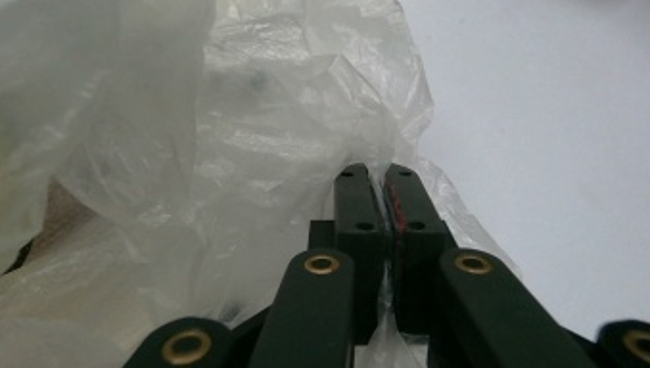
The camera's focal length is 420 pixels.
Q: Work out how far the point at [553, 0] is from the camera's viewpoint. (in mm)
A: 236
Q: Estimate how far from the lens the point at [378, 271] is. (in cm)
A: 8.1
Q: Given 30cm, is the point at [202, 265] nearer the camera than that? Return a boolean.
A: true
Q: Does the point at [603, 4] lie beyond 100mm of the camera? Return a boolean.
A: true
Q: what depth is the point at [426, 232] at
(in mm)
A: 79
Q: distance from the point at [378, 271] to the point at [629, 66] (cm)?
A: 21.5
